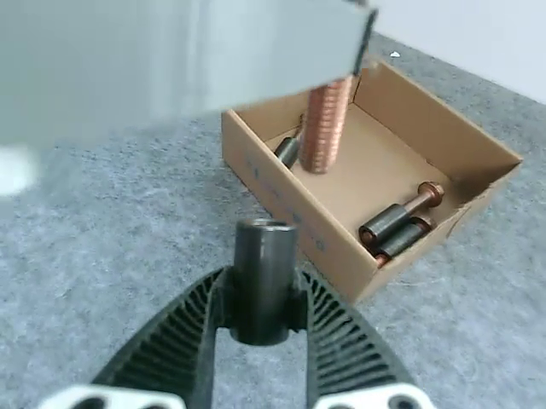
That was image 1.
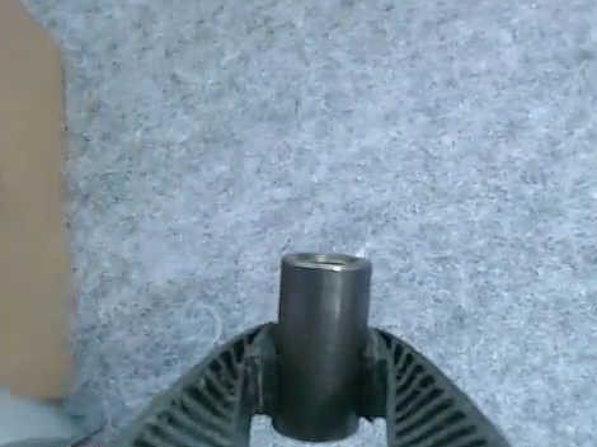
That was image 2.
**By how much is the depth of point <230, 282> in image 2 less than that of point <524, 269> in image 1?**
6.1 cm.

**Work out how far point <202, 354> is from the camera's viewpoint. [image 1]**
8.8 cm.

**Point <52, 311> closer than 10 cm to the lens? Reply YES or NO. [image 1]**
NO.

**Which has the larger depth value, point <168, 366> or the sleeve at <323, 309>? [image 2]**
Point <168, 366>.

